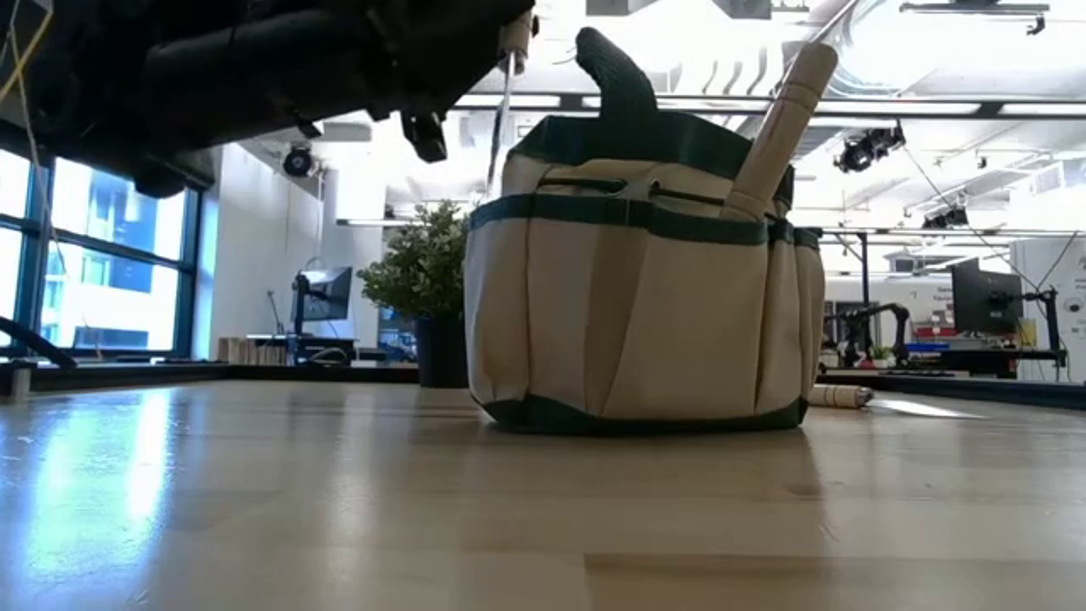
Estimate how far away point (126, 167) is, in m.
0.318
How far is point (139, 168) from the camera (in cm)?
32.4
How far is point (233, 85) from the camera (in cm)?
28.6
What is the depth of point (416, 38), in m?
0.270
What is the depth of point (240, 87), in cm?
28.7
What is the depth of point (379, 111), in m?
0.317
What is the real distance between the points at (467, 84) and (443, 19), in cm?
4.7
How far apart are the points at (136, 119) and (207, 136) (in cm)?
3.9
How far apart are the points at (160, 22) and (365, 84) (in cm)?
12.3
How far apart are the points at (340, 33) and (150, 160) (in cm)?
14.4
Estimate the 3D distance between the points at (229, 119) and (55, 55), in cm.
9.5
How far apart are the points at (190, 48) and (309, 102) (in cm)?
6.2
